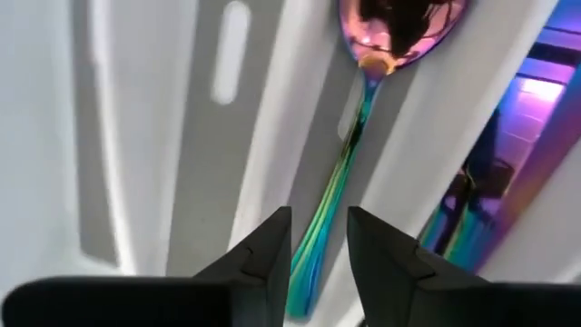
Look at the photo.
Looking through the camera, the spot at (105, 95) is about 14 centimetres away.
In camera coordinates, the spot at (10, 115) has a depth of 15 centimetres.
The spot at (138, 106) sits 14 centimetres from the camera.
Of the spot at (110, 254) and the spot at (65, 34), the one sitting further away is the spot at (110, 254).
